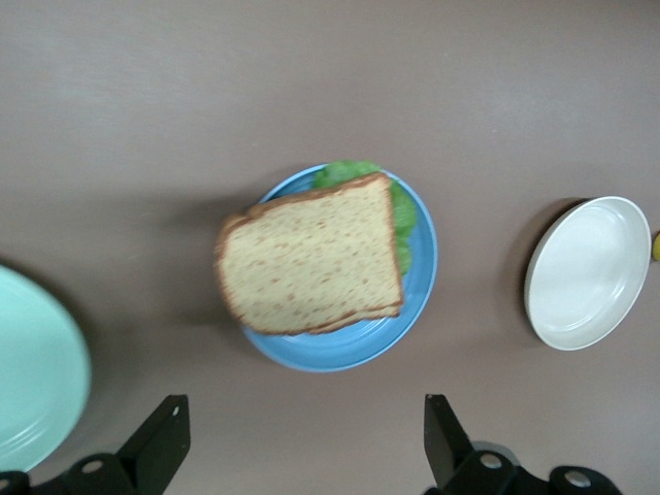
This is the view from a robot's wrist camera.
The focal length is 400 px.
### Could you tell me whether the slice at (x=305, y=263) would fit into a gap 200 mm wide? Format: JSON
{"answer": true}

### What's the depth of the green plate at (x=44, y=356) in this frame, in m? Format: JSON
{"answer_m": 0.309}

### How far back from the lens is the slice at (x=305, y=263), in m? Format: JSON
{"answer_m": 0.320}

